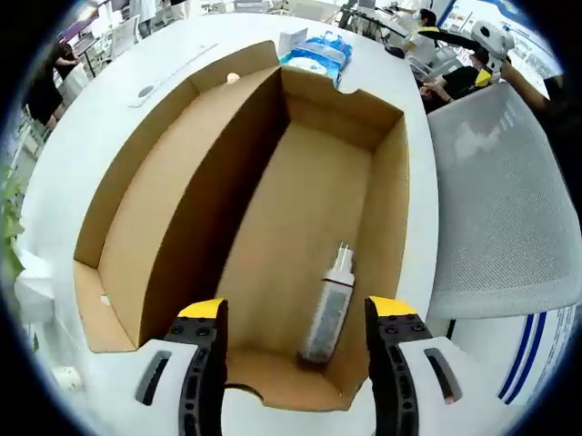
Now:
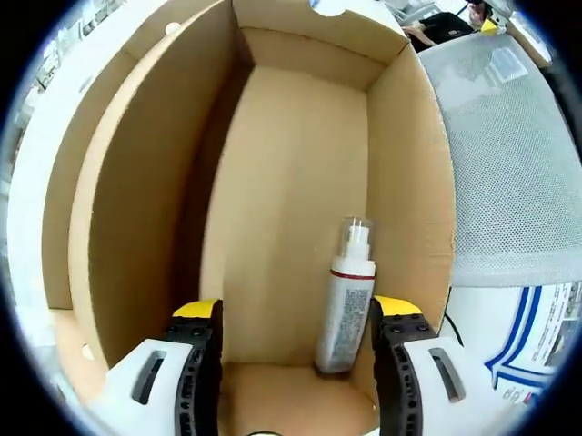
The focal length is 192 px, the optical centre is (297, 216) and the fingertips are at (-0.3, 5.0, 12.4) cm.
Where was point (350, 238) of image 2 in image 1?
[338, 256]
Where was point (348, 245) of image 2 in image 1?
[336, 261]
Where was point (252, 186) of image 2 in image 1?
[275, 212]
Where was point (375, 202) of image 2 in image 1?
[364, 232]
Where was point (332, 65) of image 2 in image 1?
[346, 129]
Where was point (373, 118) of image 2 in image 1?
[373, 172]
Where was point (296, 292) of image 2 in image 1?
[293, 293]
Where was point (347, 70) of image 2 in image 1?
[357, 133]
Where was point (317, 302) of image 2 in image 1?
[309, 302]
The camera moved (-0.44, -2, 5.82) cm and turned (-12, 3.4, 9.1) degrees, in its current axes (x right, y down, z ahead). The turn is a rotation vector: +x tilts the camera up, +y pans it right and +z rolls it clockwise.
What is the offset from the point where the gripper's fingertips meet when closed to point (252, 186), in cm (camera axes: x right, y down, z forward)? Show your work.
Same point in image 1: (275, 212)
Lens distortion: too large to triangulate
Depth by eye ~ 14.1 cm
Right of the camera = (x - centre x) * depth / focal length = (252 - 297) * 14.1 / 192 = -3.3 cm
Down from the camera = (y - centre y) * depth / focal length = (186 - 216) * 14.1 / 192 = -2.2 cm
From the fingertips = (right, down, depth) - fingertips = (-3.3, -2.2, 14.1) - (-0.3, 5.0, 12.4) = (-3.0, -7.2, 1.7) cm
If I closed now, would that point be between the fingertips? no
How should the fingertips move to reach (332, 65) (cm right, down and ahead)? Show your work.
Same point in image 1: (346, 129)
Lens distortion: too large to triangulate
Depth by eye ~ 14.4 cm
Right of the camera ~ 3.4 cm
Down from the camera ~ -14.8 cm
From the fingertips = (right, down, depth) - fingertips = (3.4, -14.8, 14.4) - (-0.3, 5.0, 12.4) = (3.7, -19.8, 2.0) cm
If I closed now, would that point be between the fingertips? no
